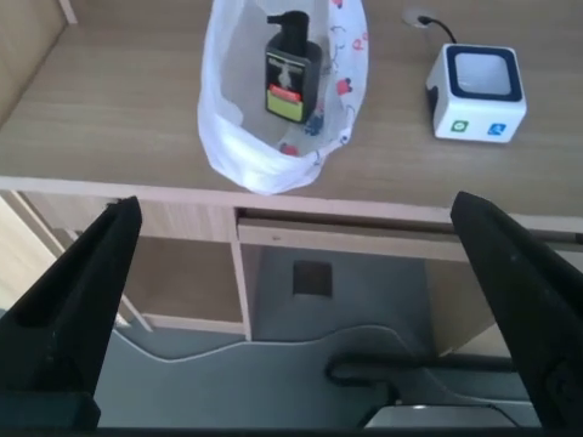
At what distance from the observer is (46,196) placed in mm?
516

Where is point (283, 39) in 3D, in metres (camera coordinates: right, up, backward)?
(-0.010, 0.203, -0.457)

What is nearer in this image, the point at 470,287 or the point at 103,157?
the point at 103,157

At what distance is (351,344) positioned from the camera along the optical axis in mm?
1104

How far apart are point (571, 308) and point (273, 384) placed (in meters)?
1.04

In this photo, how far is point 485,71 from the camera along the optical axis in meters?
0.53

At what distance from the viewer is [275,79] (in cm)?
49.9

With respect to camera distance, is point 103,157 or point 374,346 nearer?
point 103,157

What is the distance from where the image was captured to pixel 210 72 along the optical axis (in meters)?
0.41

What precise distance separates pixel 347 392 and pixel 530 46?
841 millimetres

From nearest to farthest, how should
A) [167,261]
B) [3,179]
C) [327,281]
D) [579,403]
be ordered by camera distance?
[579,403] < [3,179] < [167,261] < [327,281]

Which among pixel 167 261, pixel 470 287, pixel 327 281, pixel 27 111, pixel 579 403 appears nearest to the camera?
pixel 579 403

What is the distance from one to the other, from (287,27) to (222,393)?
0.89 meters

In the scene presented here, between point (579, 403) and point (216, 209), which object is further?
point (216, 209)

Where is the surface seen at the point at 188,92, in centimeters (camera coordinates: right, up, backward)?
(-14.9, 18.1, -56.8)

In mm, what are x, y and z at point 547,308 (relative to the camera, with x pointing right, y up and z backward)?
(55, -20, -91)

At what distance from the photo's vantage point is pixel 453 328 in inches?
39.62

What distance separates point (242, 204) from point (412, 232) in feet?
0.81

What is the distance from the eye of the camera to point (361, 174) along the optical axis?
1.642 ft

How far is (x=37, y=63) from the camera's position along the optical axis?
587 mm

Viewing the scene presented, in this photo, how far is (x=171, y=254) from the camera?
108.5cm

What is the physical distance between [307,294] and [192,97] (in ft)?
2.46

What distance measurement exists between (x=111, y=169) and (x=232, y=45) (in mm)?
220
